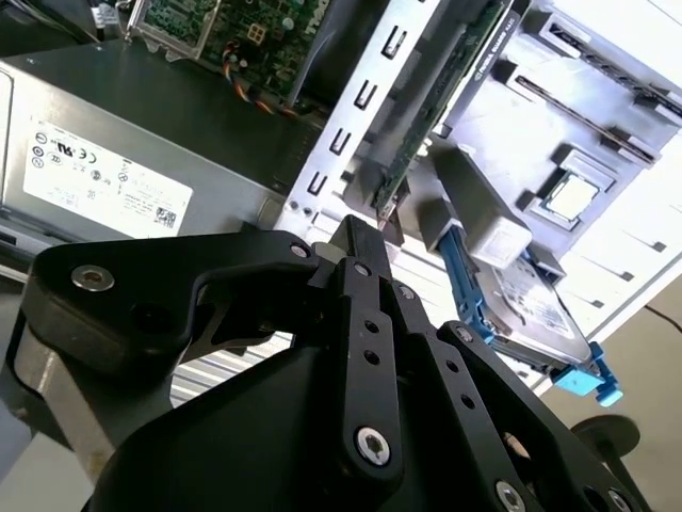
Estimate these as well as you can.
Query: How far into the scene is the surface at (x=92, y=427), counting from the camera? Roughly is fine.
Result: It's about 6 centimetres away.
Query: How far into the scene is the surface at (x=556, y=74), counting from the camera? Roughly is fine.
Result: It's about 32 centimetres away.
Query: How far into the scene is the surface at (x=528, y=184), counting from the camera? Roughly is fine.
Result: It's about 37 centimetres away.
